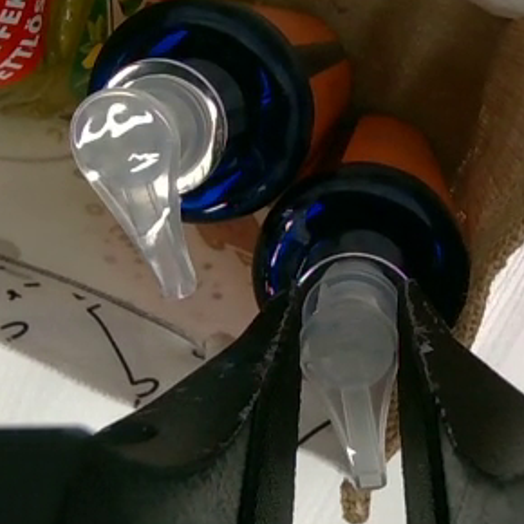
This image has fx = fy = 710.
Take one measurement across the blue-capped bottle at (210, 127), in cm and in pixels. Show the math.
True span ≈ 5.3 cm
Opposite edges: (112, 36), (281, 192)
Span in the image = √((281 − 112)² + (192 − 36)²) = 230 px
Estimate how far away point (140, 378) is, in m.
0.174
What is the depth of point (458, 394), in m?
0.088
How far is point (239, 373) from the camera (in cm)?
9.5
